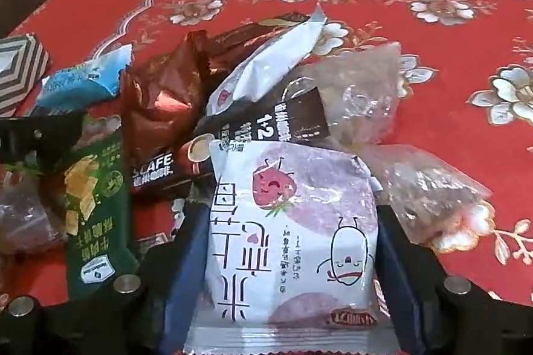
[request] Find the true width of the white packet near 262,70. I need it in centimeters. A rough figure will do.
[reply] ~2 cm
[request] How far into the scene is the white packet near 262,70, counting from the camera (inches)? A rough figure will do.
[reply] ~6 in
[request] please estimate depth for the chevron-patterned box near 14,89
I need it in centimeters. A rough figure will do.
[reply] ~25 cm
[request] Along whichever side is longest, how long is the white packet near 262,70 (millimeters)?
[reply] ~74 mm
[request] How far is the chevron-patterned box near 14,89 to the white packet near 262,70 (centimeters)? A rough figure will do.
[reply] ~24 cm
